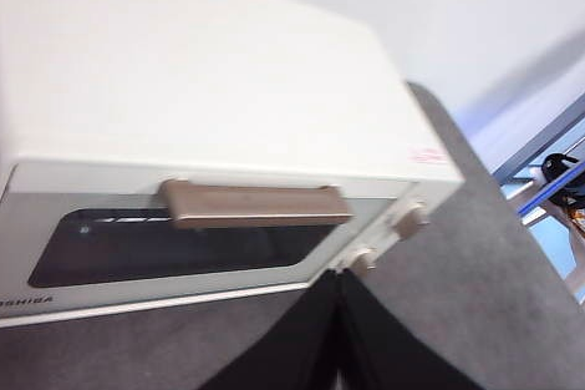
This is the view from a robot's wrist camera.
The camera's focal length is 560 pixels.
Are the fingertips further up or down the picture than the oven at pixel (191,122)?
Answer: down
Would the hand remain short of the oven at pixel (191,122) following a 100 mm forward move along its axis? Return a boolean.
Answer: true
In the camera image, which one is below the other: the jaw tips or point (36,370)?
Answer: point (36,370)
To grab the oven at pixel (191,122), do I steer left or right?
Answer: left
